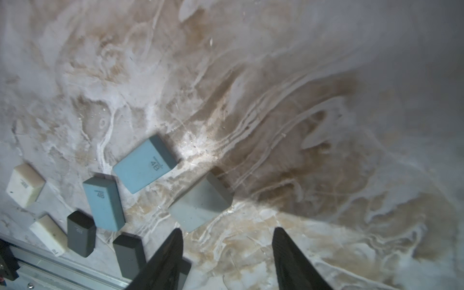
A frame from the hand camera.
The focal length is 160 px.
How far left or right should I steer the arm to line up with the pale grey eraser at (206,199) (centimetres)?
Just about 1.5 cm to the left.
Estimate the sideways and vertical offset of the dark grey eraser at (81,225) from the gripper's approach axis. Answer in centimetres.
The gripper should go 14.3 cm to the left and 4.8 cm down.
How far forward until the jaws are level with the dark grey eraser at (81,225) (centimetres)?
Looks like 4.5 cm.
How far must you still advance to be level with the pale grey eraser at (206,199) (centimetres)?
Close to 2.0 cm.
